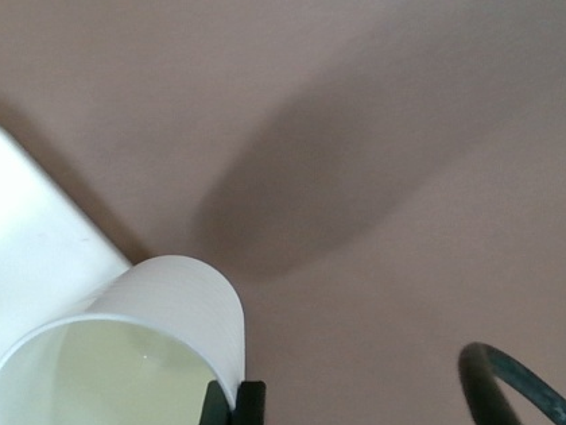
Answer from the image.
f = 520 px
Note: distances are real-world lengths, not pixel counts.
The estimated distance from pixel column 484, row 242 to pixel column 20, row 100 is 9.5 inches.
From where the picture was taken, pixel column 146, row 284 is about 6.7 inches away.
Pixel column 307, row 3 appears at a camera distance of 9.3 inches.
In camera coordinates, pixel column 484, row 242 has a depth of 10.6 inches.
